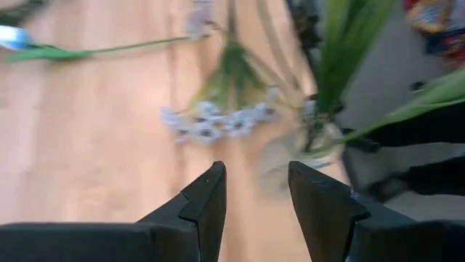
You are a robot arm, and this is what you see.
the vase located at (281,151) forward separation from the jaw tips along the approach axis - 21.9 centimeters
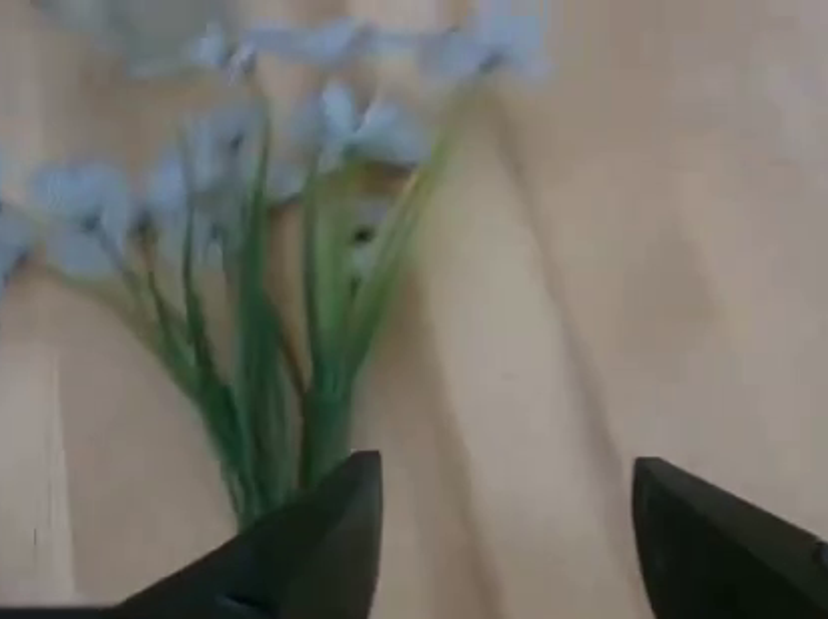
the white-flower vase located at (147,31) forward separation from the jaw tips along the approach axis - 20.8 centimeters
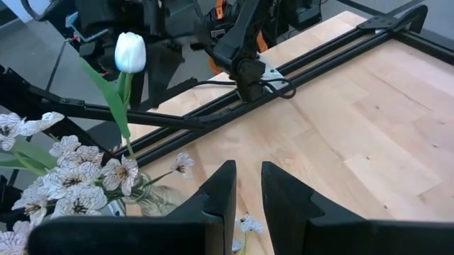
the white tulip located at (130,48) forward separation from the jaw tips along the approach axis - 15.1 centimeters
